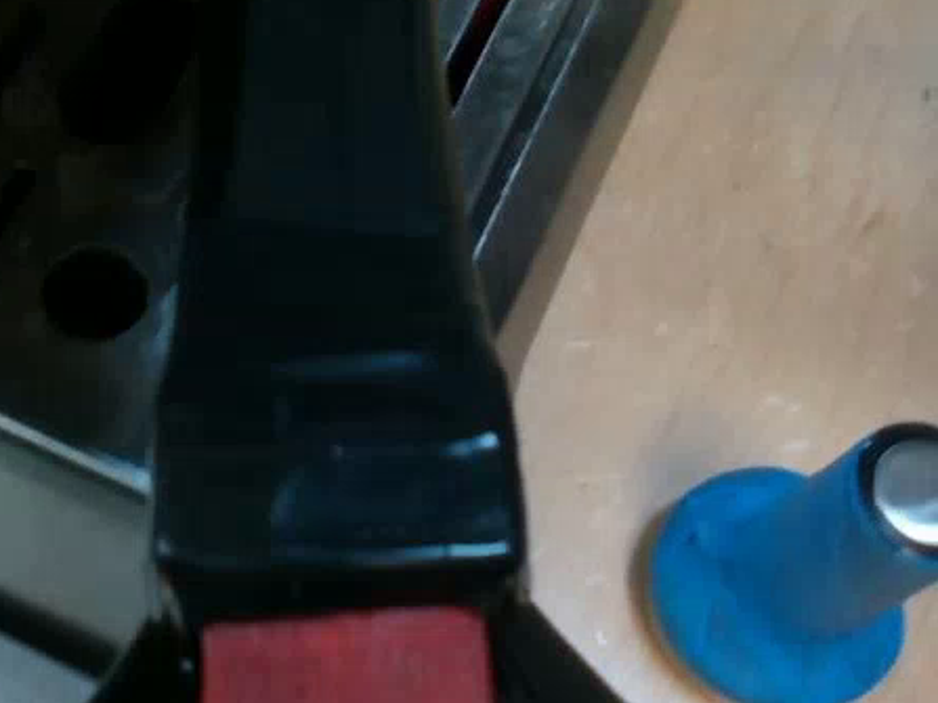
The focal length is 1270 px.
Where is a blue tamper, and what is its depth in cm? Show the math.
Position in the image: (796, 571)
Edge pixels: (781, 469), (847, 701)
Apparent size = √((847 - 781)² + (701 - 469)²) = 241 px
Physical size ≈ 4.7 cm
Depth = focal length · physical size / apparent size = 1270 · 4.7 / 241 = 24.8 cm
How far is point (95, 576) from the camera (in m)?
0.210
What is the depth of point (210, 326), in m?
0.096
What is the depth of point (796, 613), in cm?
23.7
